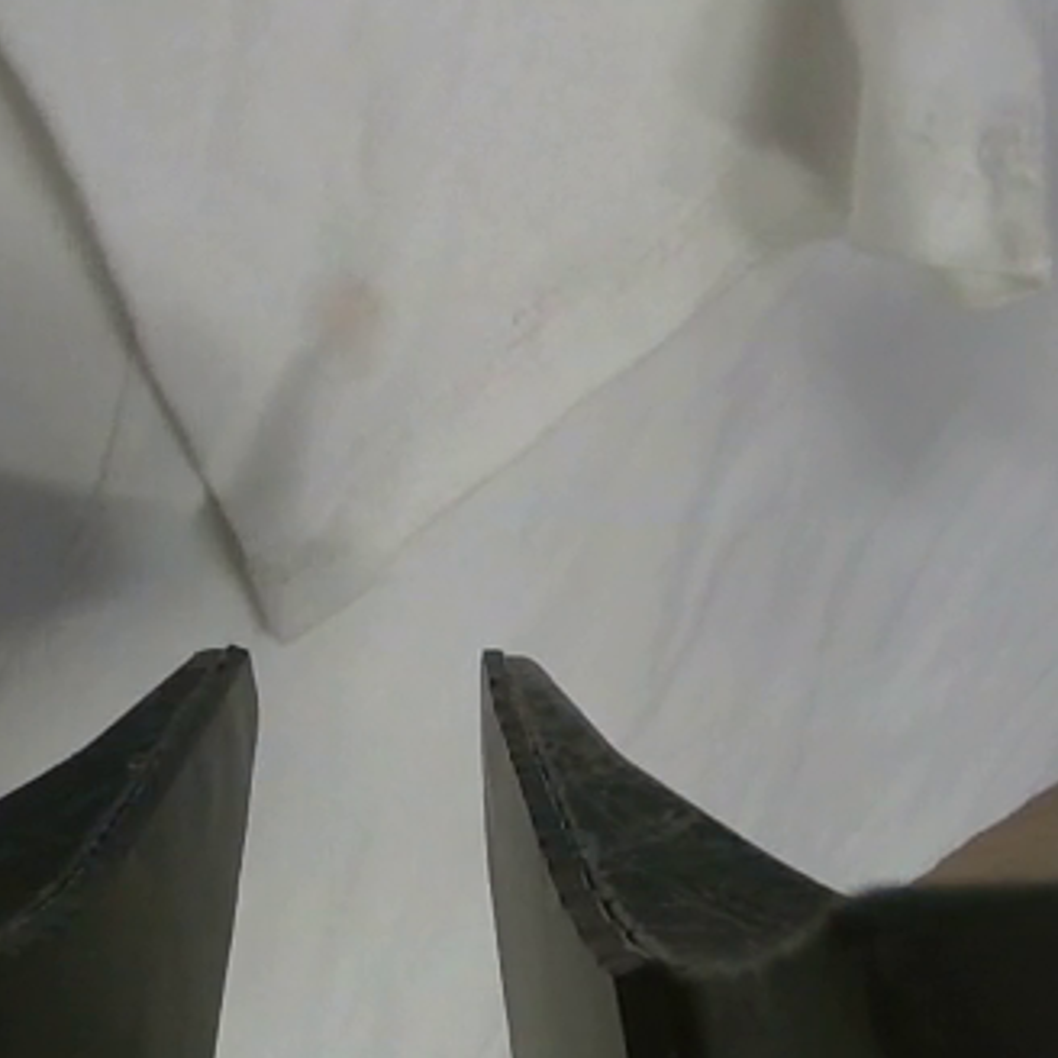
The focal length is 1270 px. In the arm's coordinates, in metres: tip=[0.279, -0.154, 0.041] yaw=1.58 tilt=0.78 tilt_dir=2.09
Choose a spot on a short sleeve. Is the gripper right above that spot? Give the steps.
Short sleeve: at (956, 172)
Going straight down, the gripper lands at: (228, 578)
Offset right in the image ≈ 0.095 m
Offset up in the image ≈ 0.045 m
Image right, in the arm's axes = (cos(yaw), sin(yaw)) = (cos(1.58), sin(1.58)) = (-0.009, 1.000)
Image up, in the arm's axes = (-sin(yaw), cos(yaw)) = (-1.000, -0.009)
Move = offset right × image right + offset up × image up = 0.095 × (-0.009, 1.000) + 0.045 × (-1.000, -0.009) = (-0.046, 0.095) m
New position = tip + move = (0.279, -0.154) + (-0.046, 0.095) = (0.233, -0.059) m
Distance to move = √((-0.046)² + 0.095²) = 0.106 m
Lined up (within 0.02 m)? 0.106 ≥ 0.02, so no
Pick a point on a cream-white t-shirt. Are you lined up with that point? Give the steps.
Cream-white t-shirt: at (440, 72)
Going straight down, the gripper lands at: (228, 578)
Offset right in the image ≈ 0.033 m
Offset up in the image ≈ 0.061 m
Image right, in the arm's axes = (cos(yaw), sin(yaw)) = (cos(1.58), sin(1.58)) = (-0.009, 1.000)
Image up, in the arm's axes = (-sin(yaw), cos(yaw)) = (-1.000, -0.009)
Move = offset right × image right + offset up × image up = 0.033 × (-0.009, 1.000) + 0.061 × (-1.000, -0.009) = (-0.061, 0.032) m
New position = tip + move = (0.279, -0.154) + (-0.061, 0.032) = (0.218, -0.122) m
Distance to move = √((-0.061)² + 0.032²) = 0.069 m
Lined up (within 0.02 m)? 0.069 ≥ 0.02, so no
